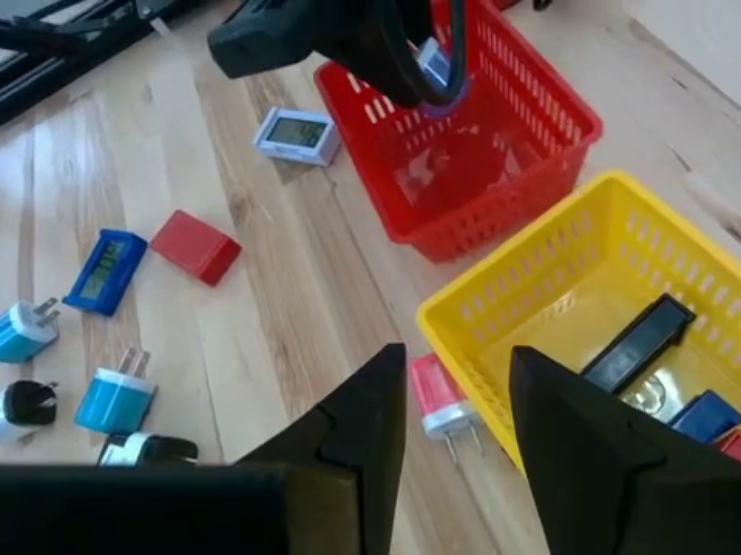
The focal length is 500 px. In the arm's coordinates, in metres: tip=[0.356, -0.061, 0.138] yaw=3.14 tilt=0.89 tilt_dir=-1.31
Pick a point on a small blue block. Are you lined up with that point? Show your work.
Small blue block: at (703, 415)
Where the gripper would land if it went straight down: (532, 462)
Offset right in the image: about 0.069 m
Offset up in the image: about 0.009 m
Image right, in the arm's axes = (cos(yaw), sin(yaw)) = (cos(3.14), sin(3.14)) = (-1.000, 0.002)
Image up, in the arm's axes = (-sin(yaw), cos(yaw)) = (-0.002, -1.000)
Move = offset right * image right + offset up * image up = 0.069 * (-1.000, 0.002) + 0.009 * (-0.002, -1.000) = (-0.069, -0.009) m
Target = tip + move = (0.356, -0.061) + (-0.069, -0.009) = (0.287, -0.070) m
Distance to move = sqrt((-0.069)^2 + (-0.009)^2) = 0.070 m
Lined up (within 0.02 m)? 0.070 >= 0.02, so no
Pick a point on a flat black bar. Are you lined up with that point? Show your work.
Flat black bar: at (633, 346)
Where the gripper would land if it went straight down: (532, 462)
Offset right in the image: about 0.050 m
Offset up in the image: about 0.040 m
Image right, in the arm's axes = (cos(yaw), sin(yaw)) = (cos(3.14), sin(3.14)) = (-1.000, 0.002)
Image up, in the arm's axes = (-sin(yaw), cos(yaw)) = (-0.002, -1.000)
Move = offset right * image right + offset up * image up = 0.050 * (-1.000, 0.002) + 0.040 * (-0.002, -1.000) = (-0.050, -0.040) m
Target = tip + move = (0.356, -0.061) + (-0.050, -0.040) = (0.306, -0.101) m
Distance to move = sqrt((-0.050)^2 + (-0.040)^2) = 0.064 m
Lined up (within 0.02 m)? 0.064 >= 0.02, so no
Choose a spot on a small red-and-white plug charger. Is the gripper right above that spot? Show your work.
Small red-and-white plug charger: at (440, 404)
Where the gripper would land if it went straight down: (532, 462)
Offset right in the image: about -0.036 m
Offset up in the image: about 0.023 m
Image right, in the arm's axes = (cos(yaw), sin(yaw)) = (cos(3.14), sin(3.14)) = (-1.000, 0.002)
Image up, in the arm's axes = (-sin(yaw), cos(yaw)) = (-0.002, -1.000)
Move = offset right * image right + offset up * image up = -0.036 * (-1.000, 0.002) + 0.023 * (-0.002, -1.000) = (0.036, -0.023) m
Target = tip + move = (0.356, -0.061) + (0.036, -0.023) = (0.392, -0.084) m
Distance to move = sqrt(0.036^2 + (-0.023)^2) = 0.043 m
Lined up (within 0.02 m)? 0.043 >= 0.02, so no
